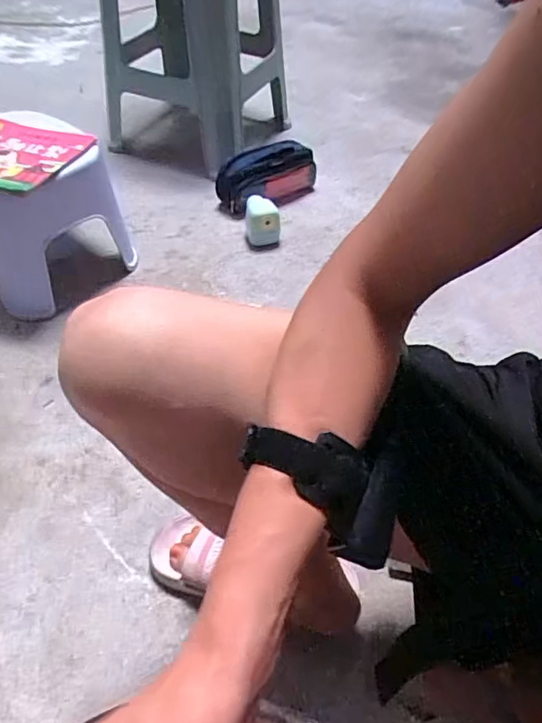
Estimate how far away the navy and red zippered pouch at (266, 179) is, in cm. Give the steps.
Opposite edges: (216, 194), (315, 162)
Actual size: about 22.4 cm
Apparent size = sqrt((315 - 216)^2 + (194 - 162)^2) = 104 px
Focal length: about 540 px
Depth = focal length * actual size / apparent size = 540 * 22.4 / 104 = 116.3 cm
